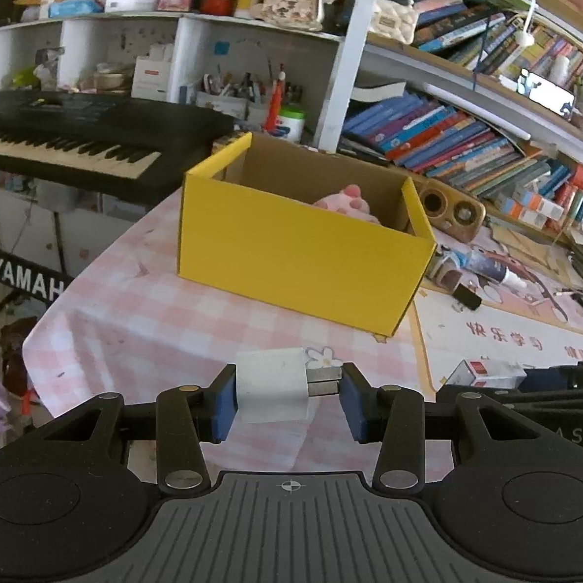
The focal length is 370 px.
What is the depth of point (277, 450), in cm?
33.9
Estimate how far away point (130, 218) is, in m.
1.031
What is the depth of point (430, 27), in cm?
62.6
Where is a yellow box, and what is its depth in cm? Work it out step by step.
Location: (248, 240)
Edge pixels: (182, 194), (427, 263)
Size in pixels = sqrt((427 - 182)^2 + (263 - 194)^2) = 255 px
Actual size ≈ 23.4 cm
Depth = focal length * actual size / size in pixels = 370 * 23.4 / 255 = 34.0 cm
